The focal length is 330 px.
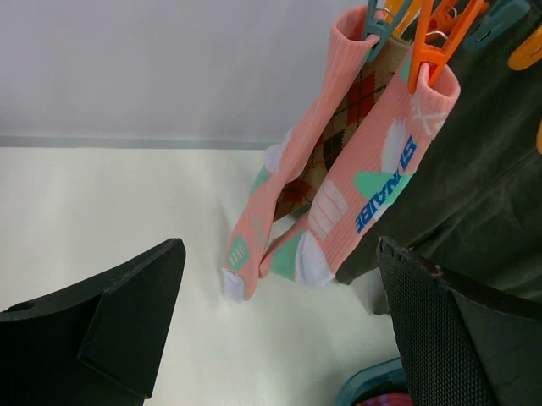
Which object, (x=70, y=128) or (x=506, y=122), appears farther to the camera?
(x=70, y=128)

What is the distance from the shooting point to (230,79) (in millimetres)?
568

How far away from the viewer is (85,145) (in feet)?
1.83

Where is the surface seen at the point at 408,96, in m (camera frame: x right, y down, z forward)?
(0.077, -0.062, 0.189)

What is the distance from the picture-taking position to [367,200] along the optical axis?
22.2 centimetres

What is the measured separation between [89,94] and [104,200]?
16.6cm

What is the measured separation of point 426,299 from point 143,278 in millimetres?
89

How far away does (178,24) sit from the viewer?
0.46 metres

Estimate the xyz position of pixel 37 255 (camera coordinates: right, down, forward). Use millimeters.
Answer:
(-315, 69, 433)

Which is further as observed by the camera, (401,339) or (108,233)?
(108,233)

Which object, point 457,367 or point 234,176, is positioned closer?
point 457,367

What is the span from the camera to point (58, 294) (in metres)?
0.09

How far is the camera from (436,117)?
17.2 cm

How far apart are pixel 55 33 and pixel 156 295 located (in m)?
0.46

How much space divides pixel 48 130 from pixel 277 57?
0.40m

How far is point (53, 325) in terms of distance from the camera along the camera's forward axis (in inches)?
2.61

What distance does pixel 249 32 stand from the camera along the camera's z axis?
50.4 cm

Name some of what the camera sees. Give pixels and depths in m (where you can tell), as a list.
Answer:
- brown argyle sock (344, 118)
- orange clip (428, 46): 0.182 m
- teal clip (377, 21): 0.217 m
